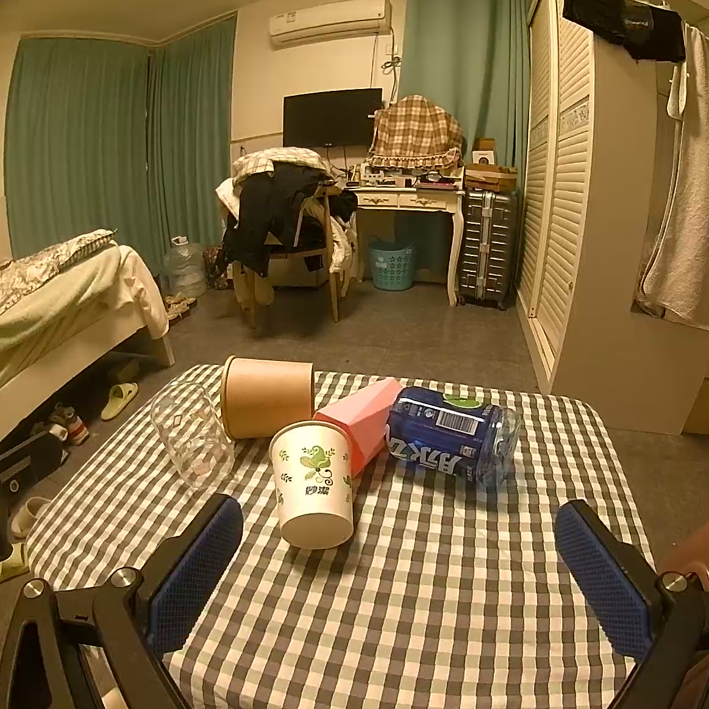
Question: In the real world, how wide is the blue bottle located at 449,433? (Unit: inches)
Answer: 2.6 in or so.

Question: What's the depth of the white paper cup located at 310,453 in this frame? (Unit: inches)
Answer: Depth: 10.5 in.

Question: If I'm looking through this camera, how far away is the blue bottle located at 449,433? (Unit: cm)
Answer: Its depth is about 30.3 cm.

